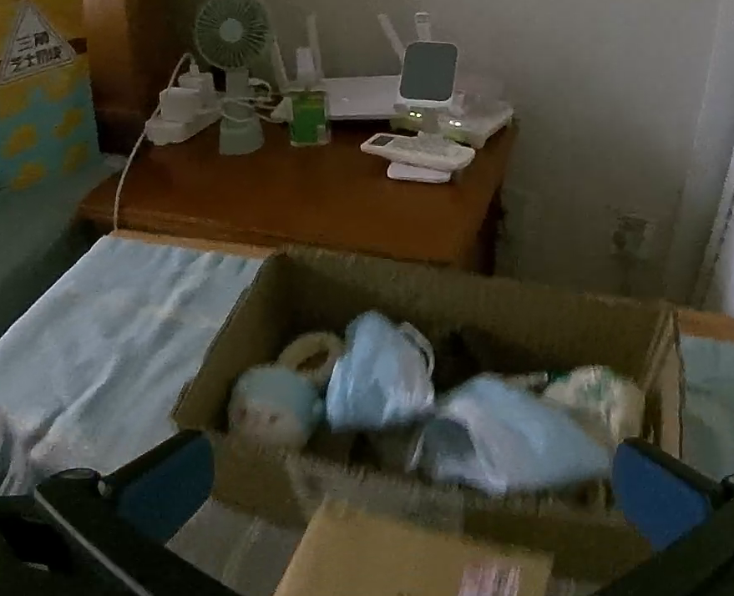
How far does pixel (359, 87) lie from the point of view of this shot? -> Pixel (359, 87) sits about 86.0 cm away.
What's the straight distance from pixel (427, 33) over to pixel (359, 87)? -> About 13.1 cm.
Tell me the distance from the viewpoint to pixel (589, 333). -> Around 32.4 cm.
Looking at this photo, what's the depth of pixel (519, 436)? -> It's about 24.9 cm away.
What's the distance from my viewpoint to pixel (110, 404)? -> The camera is 36.5 cm from pixel (110, 404).
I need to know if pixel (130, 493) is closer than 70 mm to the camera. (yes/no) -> No.
